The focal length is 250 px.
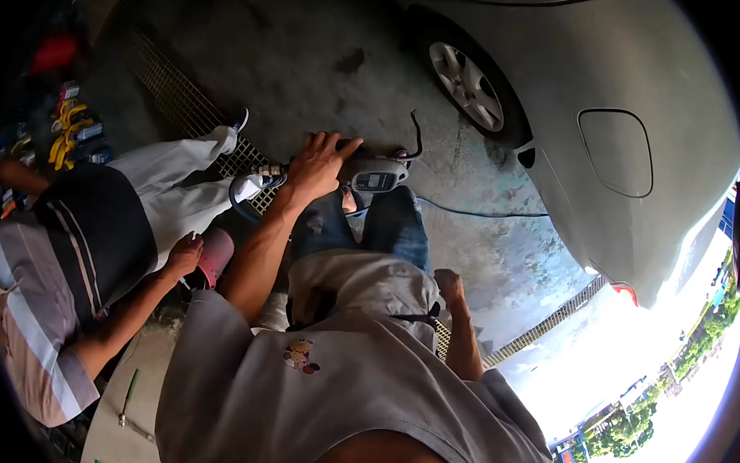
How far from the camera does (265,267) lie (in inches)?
14.29

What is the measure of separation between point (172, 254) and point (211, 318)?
0.374 meters

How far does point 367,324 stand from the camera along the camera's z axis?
15.29 inches

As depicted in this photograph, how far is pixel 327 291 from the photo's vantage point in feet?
1.501

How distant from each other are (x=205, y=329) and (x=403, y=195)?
645mm

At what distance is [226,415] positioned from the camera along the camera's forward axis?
151 millimetres

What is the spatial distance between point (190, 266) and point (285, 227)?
34.0 cm

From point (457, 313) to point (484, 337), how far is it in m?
1.817

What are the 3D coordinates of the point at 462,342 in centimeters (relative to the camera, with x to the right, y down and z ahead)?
(20.0, 23.8, 47.7)

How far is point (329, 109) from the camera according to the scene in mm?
1092

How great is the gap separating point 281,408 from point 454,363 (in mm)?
382

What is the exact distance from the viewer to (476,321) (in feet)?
6.100

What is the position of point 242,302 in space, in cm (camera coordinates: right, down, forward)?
(-18.6, 10.3, 32.3)

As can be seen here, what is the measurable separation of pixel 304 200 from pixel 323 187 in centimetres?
4.4

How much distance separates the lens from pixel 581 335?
1957mm

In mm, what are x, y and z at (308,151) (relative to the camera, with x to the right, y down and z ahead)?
(-109, -143, 423)

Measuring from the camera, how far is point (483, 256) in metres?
1.471

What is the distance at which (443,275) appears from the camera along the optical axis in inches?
25.42
